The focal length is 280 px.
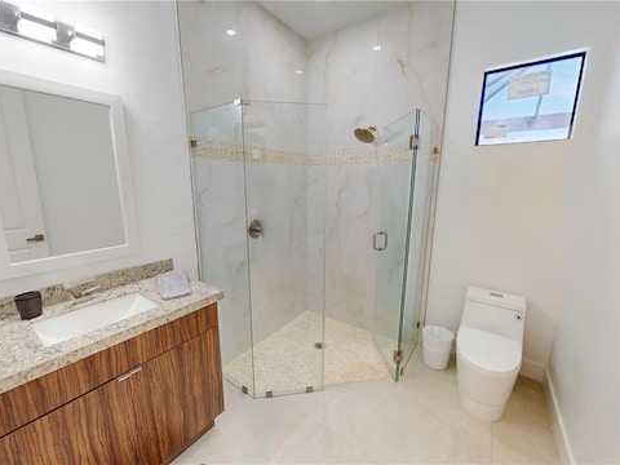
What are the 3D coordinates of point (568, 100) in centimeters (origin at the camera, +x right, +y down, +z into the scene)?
(165, -85, 184)

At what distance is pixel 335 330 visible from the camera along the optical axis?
112 inches

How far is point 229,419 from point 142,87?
6.69 ft

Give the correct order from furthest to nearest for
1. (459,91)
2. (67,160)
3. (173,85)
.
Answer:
(459,91)
(173,85)
(67,160)

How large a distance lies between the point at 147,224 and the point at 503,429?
245cm

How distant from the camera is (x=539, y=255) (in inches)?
77.6

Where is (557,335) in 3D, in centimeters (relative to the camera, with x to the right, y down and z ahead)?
(167, 69, 195)

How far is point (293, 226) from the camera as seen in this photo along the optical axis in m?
2.70

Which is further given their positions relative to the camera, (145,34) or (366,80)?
(366,80)

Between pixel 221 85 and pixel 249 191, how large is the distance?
77cm

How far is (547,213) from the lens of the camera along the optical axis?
1912 mm

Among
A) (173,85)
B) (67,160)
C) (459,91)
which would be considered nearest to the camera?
(67,160)

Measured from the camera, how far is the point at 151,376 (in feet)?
4.07

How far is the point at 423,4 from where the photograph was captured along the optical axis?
6.89ft

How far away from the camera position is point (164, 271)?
1.76 m

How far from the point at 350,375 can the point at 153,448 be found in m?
1.36

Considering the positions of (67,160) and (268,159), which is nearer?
(67,160)

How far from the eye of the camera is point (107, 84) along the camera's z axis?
4.71 feet

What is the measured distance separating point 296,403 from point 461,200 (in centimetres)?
188

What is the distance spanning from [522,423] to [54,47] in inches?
126

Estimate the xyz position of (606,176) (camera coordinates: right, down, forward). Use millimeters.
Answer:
(1474, -281, 1442)

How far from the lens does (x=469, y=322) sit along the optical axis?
6.81ft
